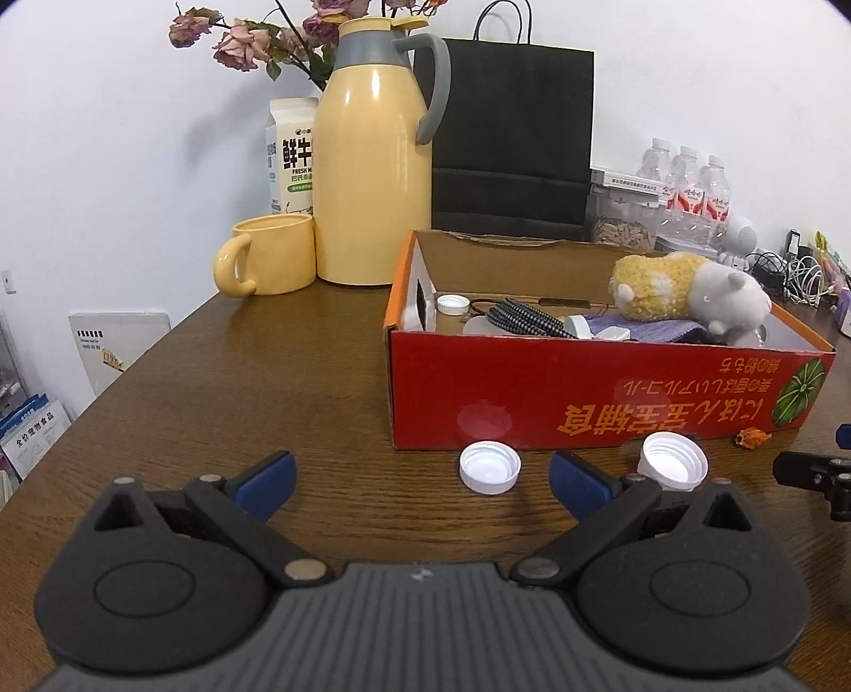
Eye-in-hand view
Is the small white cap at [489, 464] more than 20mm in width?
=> Yes
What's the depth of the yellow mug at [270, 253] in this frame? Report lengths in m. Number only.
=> 0.393
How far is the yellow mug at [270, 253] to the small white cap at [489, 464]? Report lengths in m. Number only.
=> 0.327
